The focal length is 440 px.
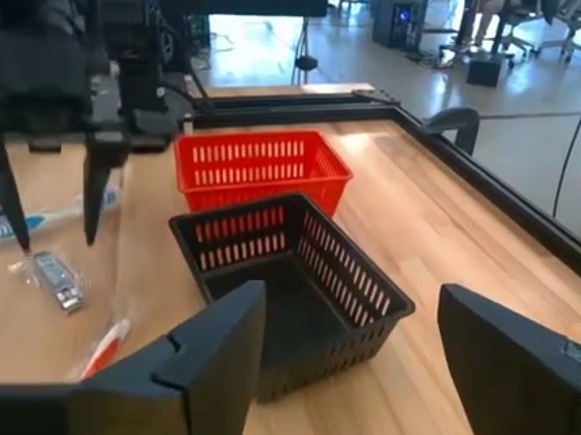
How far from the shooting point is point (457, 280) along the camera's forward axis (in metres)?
0.367

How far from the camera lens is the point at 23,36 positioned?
26.9 centimetres

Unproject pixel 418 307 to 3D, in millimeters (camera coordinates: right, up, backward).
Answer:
(100, -71, -339)

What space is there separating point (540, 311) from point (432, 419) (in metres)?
0.148

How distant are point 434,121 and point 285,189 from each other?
30.4cm

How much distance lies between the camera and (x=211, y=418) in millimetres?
70

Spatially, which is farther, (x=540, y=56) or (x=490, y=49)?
(x=540, y=56)

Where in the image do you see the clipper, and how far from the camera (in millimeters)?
[59, 284], 343 millimeters

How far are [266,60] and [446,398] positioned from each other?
3.820 meters

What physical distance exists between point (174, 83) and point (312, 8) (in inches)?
18.06

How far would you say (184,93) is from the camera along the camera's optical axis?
63.1cm

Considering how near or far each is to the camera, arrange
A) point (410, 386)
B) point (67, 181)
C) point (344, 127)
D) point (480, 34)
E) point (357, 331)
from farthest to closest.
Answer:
point (480, 34) → point (344, 127) → point (67, 181) → point (410, 386) → point (357, 331)

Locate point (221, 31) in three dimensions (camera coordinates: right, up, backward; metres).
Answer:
(-0.688, 1.870, -4.520)

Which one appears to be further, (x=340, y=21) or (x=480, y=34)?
(x=340, y=21)

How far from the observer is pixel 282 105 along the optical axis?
670 mm

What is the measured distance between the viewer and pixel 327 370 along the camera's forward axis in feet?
0.874

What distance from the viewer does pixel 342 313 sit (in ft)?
1.064

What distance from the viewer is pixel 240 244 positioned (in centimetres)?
36.2
